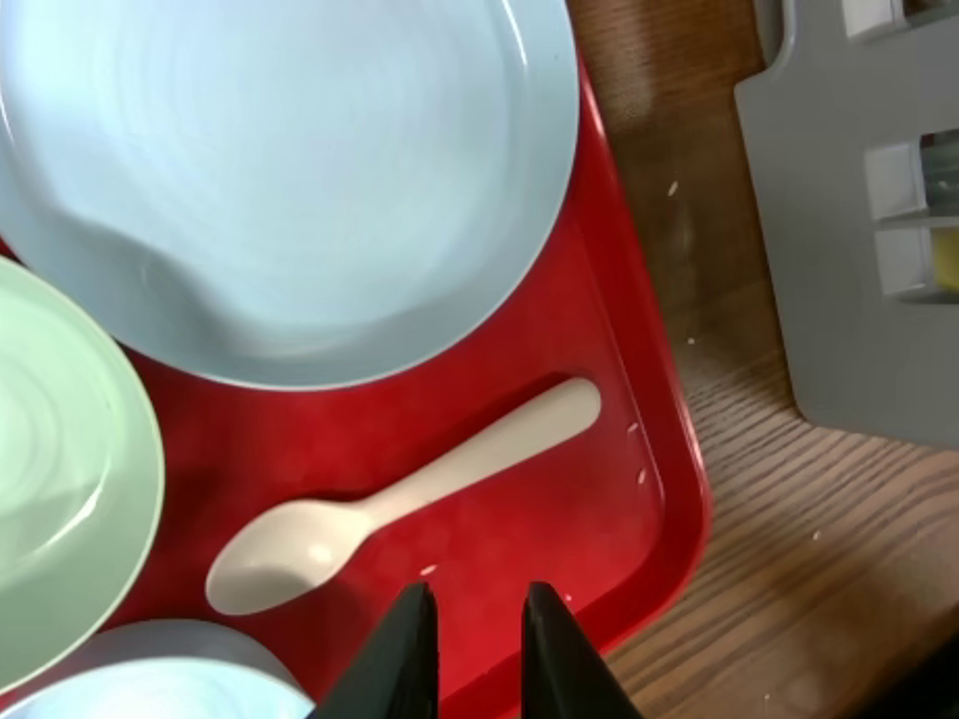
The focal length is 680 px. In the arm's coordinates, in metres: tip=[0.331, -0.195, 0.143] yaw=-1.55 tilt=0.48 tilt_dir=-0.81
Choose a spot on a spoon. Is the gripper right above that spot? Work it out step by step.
Spoon: at (401, 501)
Spot straight below the gripper: (324, 416)
Error right in the image: about 0.026 m
Error up in the image: about -0.032 m
Image right, in the arm's axes = (cos(yaw), sin(yaw)) = (cos(-1.55), sin(-1.55)) = (0.021, -1.000)
Image up, in the arm's axes = (-sin(yaw), cos(yaw)) = (1.000, 0.021)
Move = error right * image right + error up * image up = 0.026 * (0.021, -1.000) + (-0.032) * (1.000, 0.021) = (-0.031, -0.027) m
Goal = tip + move = (0.331, -0.195) + (-0.031, -0.027) = (0.300, -0.222) m
Distance to move = sqrt((-0.031)^2 + (-0.027)^2) = 0.041 m
Lined up (within 0.02 m)? 0.041 >= 0.02, so no
